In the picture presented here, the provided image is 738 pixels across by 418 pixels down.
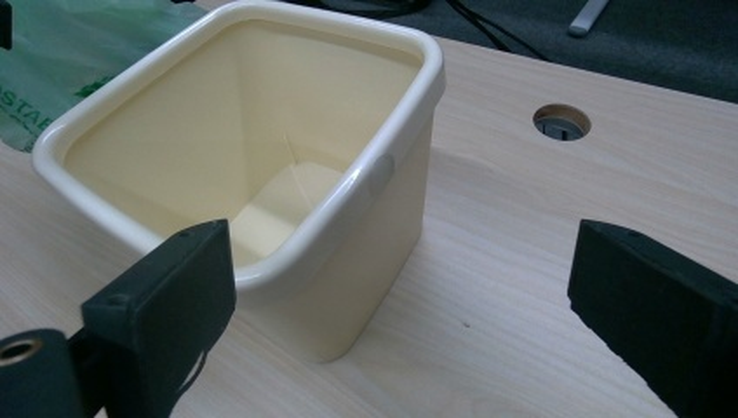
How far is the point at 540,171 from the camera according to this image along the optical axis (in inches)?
12.52

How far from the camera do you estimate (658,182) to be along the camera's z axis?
30.0 centimetres

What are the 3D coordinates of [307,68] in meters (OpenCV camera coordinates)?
(-0.040, -0.091, 0.247)

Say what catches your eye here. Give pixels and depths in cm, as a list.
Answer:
- worktop (523,227): 28.9 cm

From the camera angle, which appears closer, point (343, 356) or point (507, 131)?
point (343, 356)

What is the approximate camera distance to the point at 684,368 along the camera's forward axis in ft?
0.21

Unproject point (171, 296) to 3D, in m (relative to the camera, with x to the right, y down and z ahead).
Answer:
(-0.033, 0.015, 0.063)

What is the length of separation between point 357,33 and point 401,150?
0.09 meters

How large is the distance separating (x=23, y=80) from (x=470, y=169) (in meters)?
0.31

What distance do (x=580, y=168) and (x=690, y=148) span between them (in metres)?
0.09

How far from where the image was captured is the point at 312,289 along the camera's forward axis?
0.16 metres

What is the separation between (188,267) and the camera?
0.07 meters

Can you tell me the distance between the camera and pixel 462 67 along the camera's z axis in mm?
411

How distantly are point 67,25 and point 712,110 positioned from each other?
1.688 ft

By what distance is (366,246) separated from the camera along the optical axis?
0.617 feet

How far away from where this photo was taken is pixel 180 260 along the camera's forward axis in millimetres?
67

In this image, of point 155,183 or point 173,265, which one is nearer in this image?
point 173,265

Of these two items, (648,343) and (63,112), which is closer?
(648,343)
